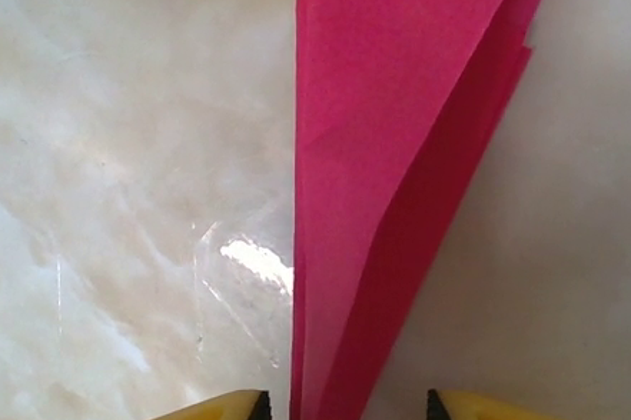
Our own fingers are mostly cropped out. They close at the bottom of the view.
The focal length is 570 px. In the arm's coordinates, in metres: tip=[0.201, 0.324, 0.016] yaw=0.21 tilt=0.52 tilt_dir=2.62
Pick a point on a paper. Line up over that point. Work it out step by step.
Paper: at (389, 85)
Spot straight below the gripper: (357, 408)
Offset right in the picture ≈ 0.006 m
Offset up in the picture ≈ 0.055 m
Picture right, in the arm's axes = (cos(yaw), sin(yaw)) = (cos(0.21), sin(0.21)) = (0.978, 0.208)
Picture up, in the arm's axes = (-sin(yaw), cos(yaw)) = (-0.208, 0.978)
Move = offset right × picture right + offset up × picture up = 0.006 × (0.978, 0.208) + 0.055 × (-0.208, 0.978) = (-0.006, 0.055) m
Goal = tip + move = (0.201, 0.324) + (-0.006, 0.055) = (0.195, 0.379) m
Length of the move = √((-0.006)² + 0.055²) = 0.055 m
Lined up before moving (within 0.02 m)? 0.055 ≥ 0.02, so no
